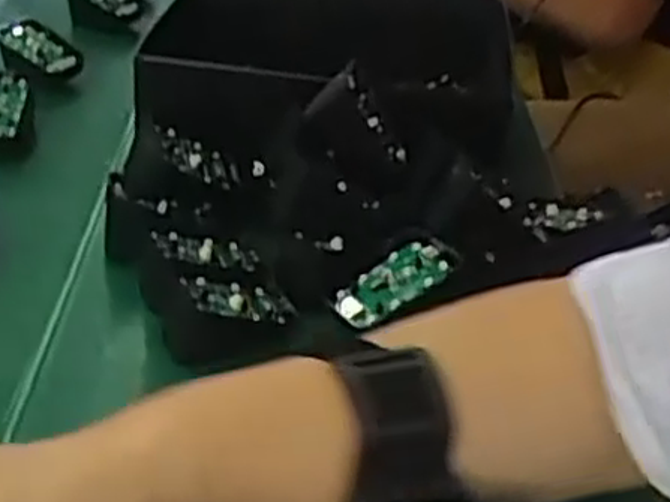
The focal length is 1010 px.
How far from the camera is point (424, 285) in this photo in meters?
0.53

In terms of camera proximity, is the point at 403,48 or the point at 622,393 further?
the point at 403,48

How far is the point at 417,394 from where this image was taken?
0.33m

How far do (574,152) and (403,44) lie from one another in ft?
0.76

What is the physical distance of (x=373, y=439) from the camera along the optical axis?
12.78 inches

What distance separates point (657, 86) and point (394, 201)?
0.53 m

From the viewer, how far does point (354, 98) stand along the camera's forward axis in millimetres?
574

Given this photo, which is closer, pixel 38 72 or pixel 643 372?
pixel 643 372

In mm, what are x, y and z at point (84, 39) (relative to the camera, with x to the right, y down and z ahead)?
(-214, -181, 856)

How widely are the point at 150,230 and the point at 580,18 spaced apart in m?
0.52

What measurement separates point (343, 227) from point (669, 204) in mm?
586

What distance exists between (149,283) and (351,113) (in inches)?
6.04

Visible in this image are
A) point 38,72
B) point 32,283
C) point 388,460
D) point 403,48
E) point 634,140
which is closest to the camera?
point 388,460

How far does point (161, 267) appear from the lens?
1.658 feet

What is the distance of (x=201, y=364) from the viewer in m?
0.50

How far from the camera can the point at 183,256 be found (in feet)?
1.73

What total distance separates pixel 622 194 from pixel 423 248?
0.54 metres

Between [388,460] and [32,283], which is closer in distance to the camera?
[388,460]

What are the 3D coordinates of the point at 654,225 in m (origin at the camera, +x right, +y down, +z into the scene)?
(0.317, -0.025, 1.045)

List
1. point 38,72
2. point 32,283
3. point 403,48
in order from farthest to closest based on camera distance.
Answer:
point 403,48 → point 38,72 → point 32,283

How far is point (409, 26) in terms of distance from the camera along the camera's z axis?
2.821 feet

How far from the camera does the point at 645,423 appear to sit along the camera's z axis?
33.7 cm

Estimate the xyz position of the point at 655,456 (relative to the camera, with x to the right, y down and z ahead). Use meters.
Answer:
(0.104, 0.067, 0.337)
